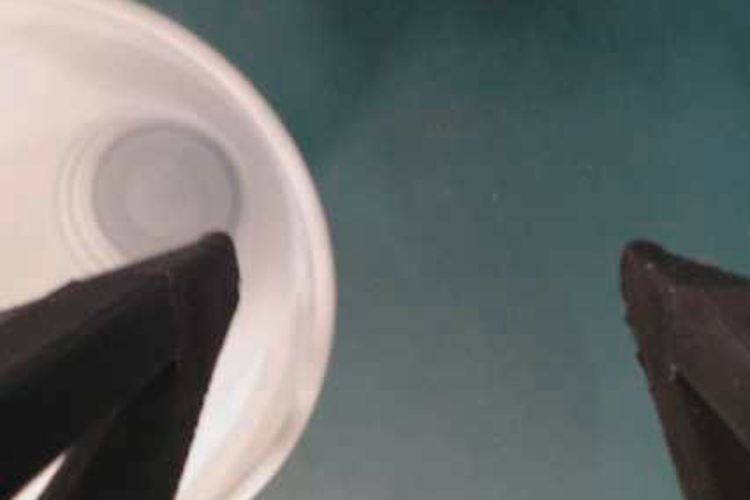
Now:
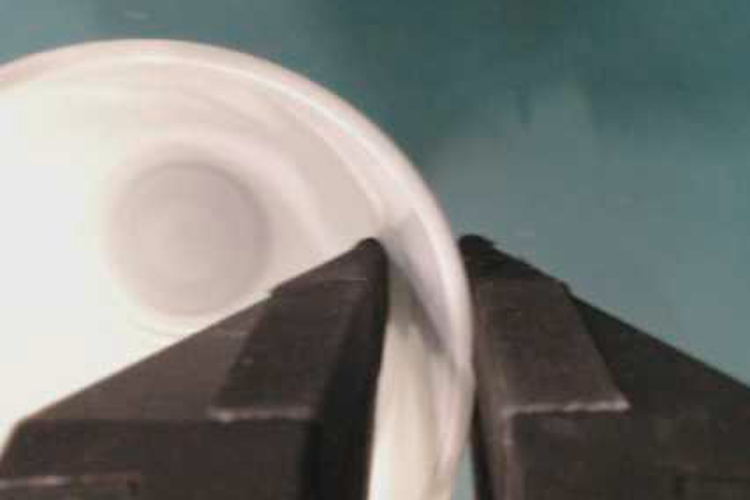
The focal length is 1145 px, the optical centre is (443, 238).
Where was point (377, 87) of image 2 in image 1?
[358, 55]
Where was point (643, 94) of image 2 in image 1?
[609, 76]
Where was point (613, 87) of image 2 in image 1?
[581, 68]
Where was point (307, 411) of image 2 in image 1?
on the gripper
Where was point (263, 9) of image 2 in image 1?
out of view
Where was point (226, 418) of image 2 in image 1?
on the gripper
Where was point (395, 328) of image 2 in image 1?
moved
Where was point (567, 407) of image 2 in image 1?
on the gripper
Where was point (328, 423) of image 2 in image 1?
on the gripper
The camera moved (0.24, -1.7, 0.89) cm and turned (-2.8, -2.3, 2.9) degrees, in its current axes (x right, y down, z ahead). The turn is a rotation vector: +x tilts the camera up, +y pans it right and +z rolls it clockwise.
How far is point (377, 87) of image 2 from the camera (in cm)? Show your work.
Same point in image 1: (358, 55)
Lens distortion: small
With the camera's turn undone = (358, 55) rotated by (2.8, 2.3, -2.9) degrees = (393, 1)
Disparity in y = 1 - 87 = -86 px
Pixels from centre = 1 - 238 = -237 px
Depth = (focal length * move down - pixels from centre * move ahead) / disparity = (1145 * (-1.7) - (-237) * 0.89) / (-86) = (-1946.5 - (-210.93)) / (-86) = -1735.57 / (-86) = 20.2 cm
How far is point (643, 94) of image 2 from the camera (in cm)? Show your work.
Same point in image 1: (609, 76)
Lens distortion: small
With the camera's turn undone = (609, 76) rotated by (2.8, 2.3, -2.9) degrees = (648, 8)
Disparity in y = 8 - 94 = -86 px
Pixels from centre = 8 - 238 = -230 px
Depth = (focal length * move down - pixels from centre * move ahead) / disparity = (1145 * (-1.7) - (-230) * 0.89) / (-86) = (-1946.5 - (-204.7)) / (-86) = -1741.8 / (-86) = 20.3 cm
